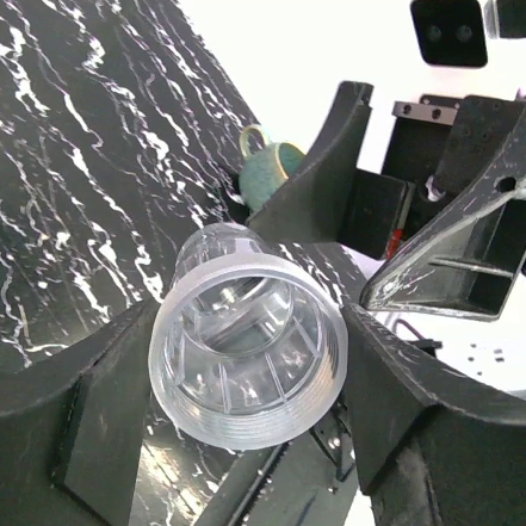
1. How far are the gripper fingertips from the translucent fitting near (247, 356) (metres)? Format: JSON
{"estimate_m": 0.019}
